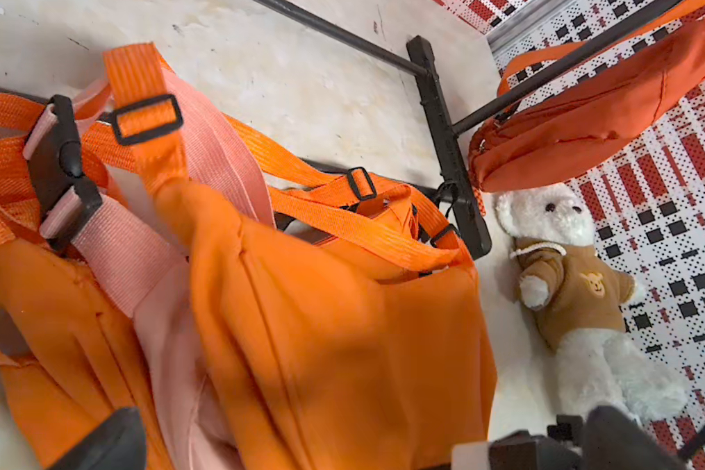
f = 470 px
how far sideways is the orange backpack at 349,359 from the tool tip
Left 7 millimeters
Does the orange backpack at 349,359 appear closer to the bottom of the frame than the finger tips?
No
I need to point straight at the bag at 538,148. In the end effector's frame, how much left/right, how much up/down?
Right 187 millimeters, down 119 millimeters
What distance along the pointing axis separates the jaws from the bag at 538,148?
391 millimeters
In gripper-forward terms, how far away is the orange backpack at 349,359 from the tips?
118 millimeters
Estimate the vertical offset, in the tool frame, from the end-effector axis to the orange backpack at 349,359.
Down 110 millimeters
